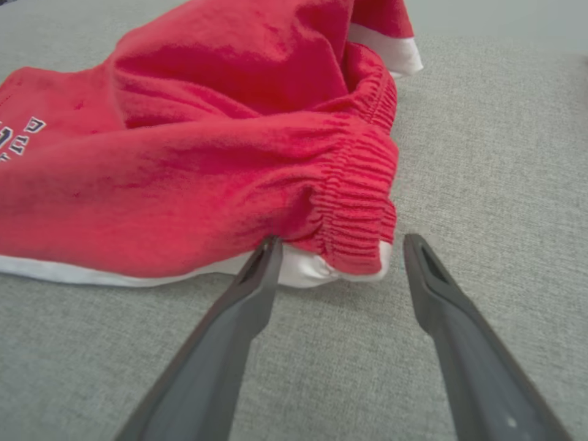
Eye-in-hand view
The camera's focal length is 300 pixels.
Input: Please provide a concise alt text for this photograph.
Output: A gripper's two fingers are positioned near the gathered edge of a red garment.
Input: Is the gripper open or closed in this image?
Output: The gripper is open, with a clear gap between its two fingers.
Input: Next, the distance between the elastic waistband near 361,215 and the spot at pixel 169,160. [m]
Output: My estimate is 0.07 m.
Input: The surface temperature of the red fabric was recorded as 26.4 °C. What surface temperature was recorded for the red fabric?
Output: 26.4 °C
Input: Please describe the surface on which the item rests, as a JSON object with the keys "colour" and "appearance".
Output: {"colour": "grey", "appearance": "flat and finely textured, like woven fabric"}
